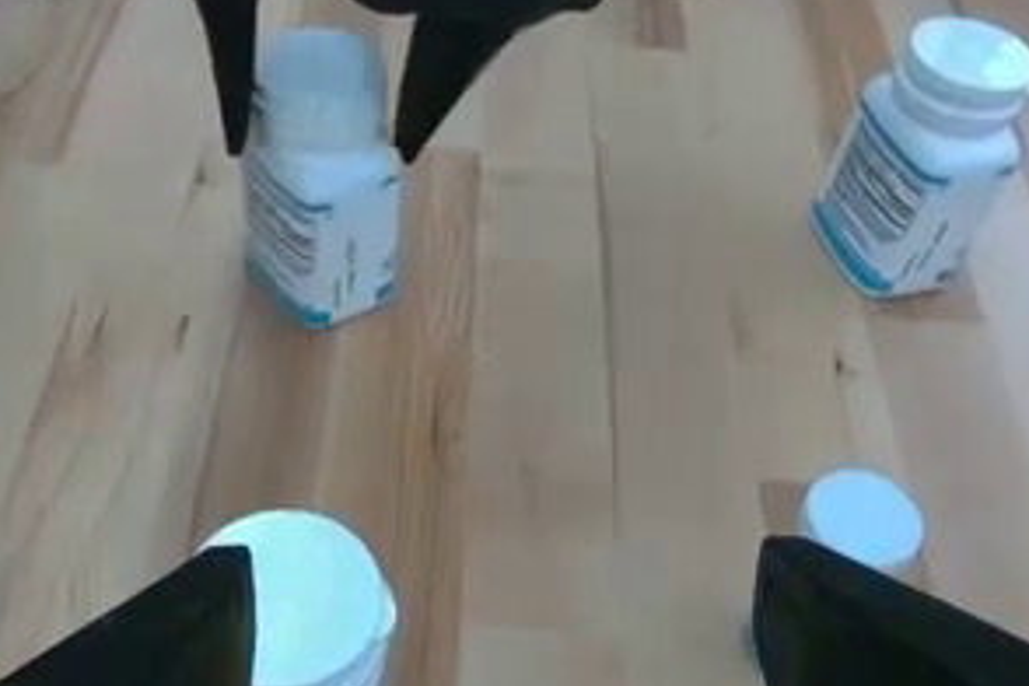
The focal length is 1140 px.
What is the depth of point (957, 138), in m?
0.353
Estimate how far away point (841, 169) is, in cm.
39.3
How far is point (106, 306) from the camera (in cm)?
37.4
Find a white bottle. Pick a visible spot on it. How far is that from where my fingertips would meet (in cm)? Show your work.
Where the fingertips would meet: at (504, 596), depth ≈ 11.0 cm
White bottle: at (929, 152), depth ≈ 35.5 cm
Ahead = object depth - fingertip depth = 35.5 - 11.0 = 24.5 cm
Right of the fingertips ≈ 15.7 cm
Down from the fingertips ≈ -9.7 cm
Total distance = √(ahead² + right² + down²) = √(24.5² + 15.7² + (-9.7)²) = 30.7 cm
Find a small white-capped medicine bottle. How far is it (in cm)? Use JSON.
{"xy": [313, 575], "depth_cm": 21.7}
